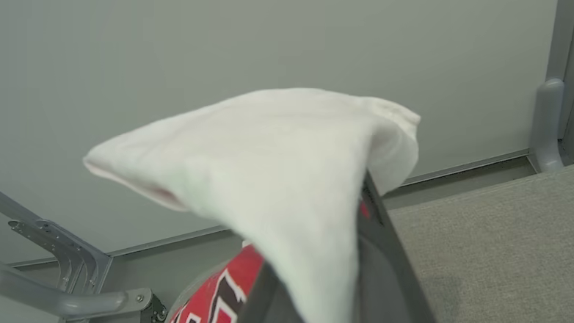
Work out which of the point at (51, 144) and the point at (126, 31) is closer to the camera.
the point at (126, 31)
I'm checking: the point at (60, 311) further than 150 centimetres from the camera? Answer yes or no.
no
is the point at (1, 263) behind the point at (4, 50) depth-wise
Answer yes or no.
yes
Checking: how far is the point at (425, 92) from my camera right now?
approx. 50.8 centimetres
